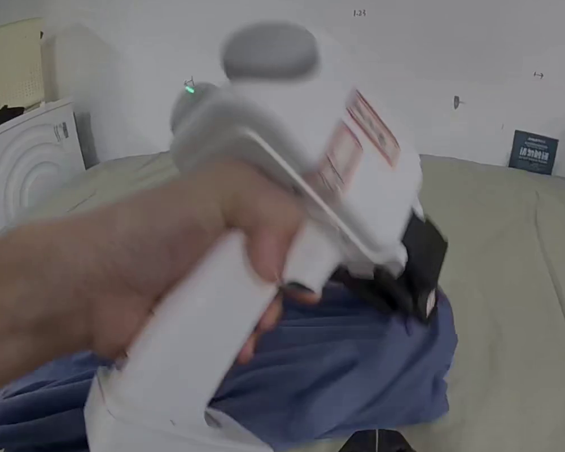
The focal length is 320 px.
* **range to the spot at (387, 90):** 39.1 in
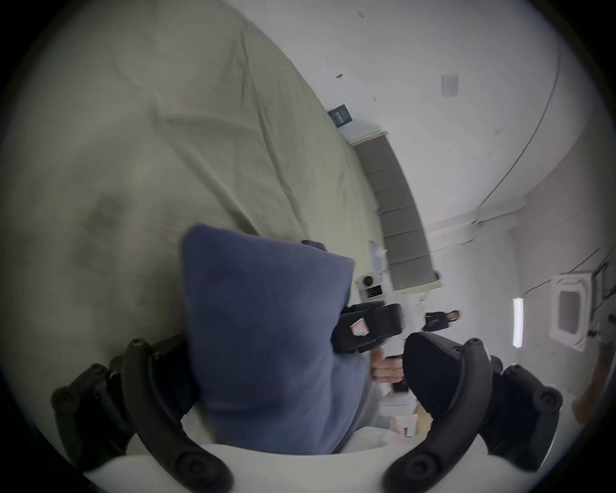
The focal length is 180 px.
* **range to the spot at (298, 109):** 11.6 in
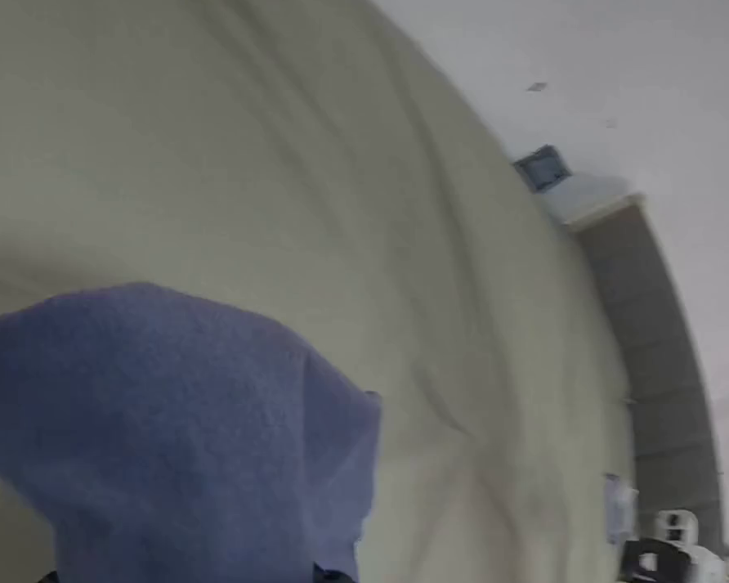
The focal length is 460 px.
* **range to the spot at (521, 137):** 53.3 in
